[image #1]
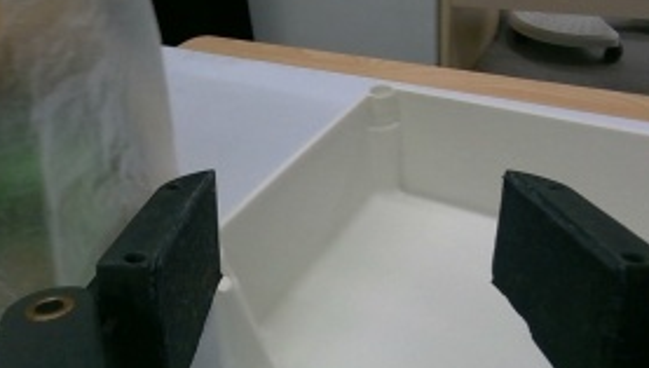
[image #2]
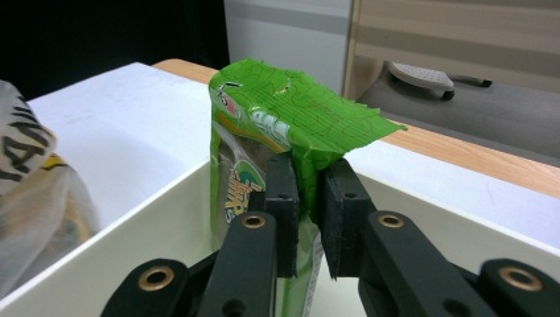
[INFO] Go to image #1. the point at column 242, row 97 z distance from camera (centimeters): 54
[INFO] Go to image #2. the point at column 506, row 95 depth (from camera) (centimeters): 159
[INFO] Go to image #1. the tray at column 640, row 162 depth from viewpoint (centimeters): 28
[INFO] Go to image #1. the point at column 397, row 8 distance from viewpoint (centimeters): 154
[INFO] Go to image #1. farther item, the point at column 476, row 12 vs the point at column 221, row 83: point at column 476, row 12
